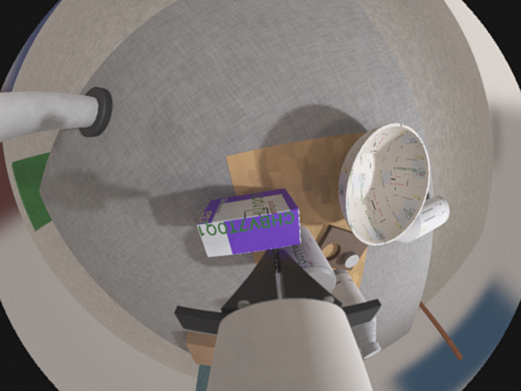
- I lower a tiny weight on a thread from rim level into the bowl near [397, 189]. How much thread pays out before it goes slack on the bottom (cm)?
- 7cm
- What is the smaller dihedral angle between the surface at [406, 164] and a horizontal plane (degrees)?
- 59°
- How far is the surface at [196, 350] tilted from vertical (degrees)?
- 90°
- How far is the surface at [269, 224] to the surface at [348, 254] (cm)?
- 20cm
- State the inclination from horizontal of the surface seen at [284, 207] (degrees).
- 89°
